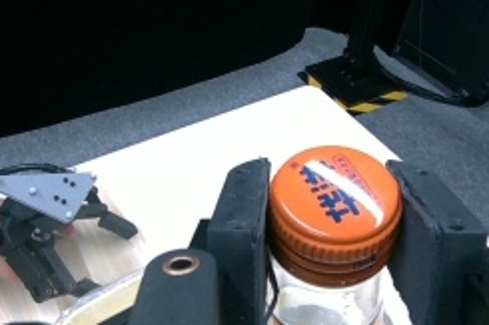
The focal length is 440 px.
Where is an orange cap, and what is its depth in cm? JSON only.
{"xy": [334, 202], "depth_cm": 8.7}
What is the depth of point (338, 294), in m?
0.088
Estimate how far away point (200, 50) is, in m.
1.382
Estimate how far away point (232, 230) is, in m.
0.073
